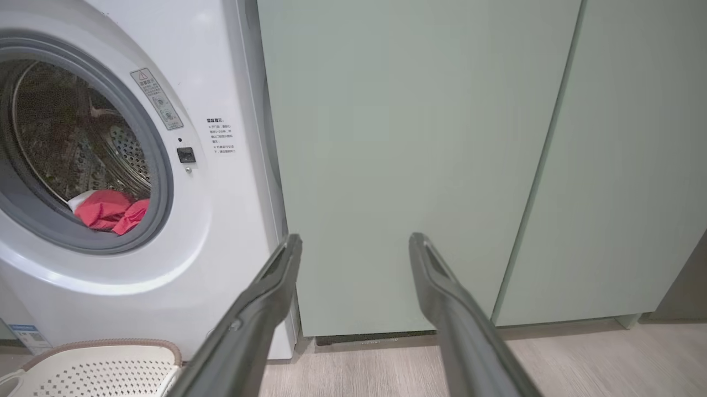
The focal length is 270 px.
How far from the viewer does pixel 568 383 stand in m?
0.583

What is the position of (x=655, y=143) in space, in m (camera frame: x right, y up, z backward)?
(0.518, 0.134, -0.437)

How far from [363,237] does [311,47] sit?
302 mm

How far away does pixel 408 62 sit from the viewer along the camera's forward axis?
14.35 inches

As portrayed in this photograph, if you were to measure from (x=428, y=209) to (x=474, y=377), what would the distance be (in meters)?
0.430

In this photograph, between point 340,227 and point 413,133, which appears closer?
point 413,133

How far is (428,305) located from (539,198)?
0.498m

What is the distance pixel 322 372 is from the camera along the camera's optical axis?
0.626 metres

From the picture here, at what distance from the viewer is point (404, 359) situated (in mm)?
651

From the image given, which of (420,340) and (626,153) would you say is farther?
(420,340)

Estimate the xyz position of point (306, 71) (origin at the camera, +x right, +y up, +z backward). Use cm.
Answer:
(-6.4, 20.2, -36.2)

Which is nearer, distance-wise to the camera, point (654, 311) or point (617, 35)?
point (617, 35)

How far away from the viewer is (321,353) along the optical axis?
0.671 meters

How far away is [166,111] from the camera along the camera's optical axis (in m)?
0.379

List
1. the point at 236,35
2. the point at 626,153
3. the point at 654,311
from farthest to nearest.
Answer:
the point at 654,311 → the point at 626,153 → the point at 236,35

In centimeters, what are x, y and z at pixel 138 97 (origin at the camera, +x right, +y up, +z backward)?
(-30.1, 17.5, -36.9)

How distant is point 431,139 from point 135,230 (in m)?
0.523

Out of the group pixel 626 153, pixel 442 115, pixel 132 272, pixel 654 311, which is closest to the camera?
pixel 442 115

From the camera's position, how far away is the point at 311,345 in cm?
68.8

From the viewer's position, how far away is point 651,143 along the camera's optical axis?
43.7cm

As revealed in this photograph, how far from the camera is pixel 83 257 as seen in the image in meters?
0.492

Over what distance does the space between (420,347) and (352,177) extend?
1.608ft

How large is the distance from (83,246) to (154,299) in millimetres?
158
